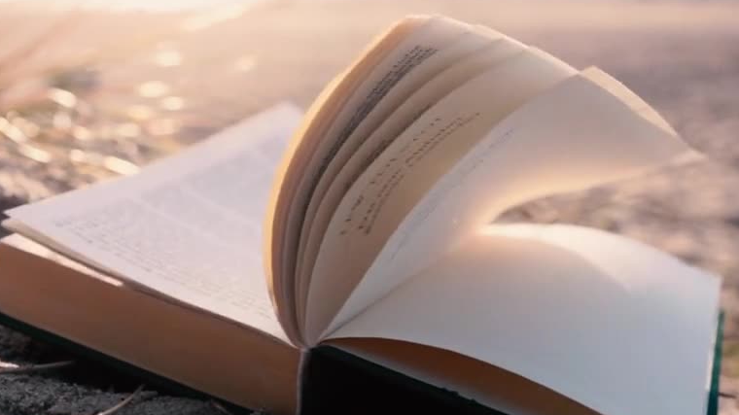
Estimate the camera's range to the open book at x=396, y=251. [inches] 12.8 in.
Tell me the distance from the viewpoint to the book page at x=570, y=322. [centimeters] 35.9 cm.
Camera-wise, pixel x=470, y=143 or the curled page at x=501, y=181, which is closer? Pixel x=470, y=143.
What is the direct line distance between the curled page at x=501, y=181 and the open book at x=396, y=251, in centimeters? 6.2 cm.
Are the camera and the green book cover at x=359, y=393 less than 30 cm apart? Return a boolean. False
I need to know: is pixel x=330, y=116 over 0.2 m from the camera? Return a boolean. True
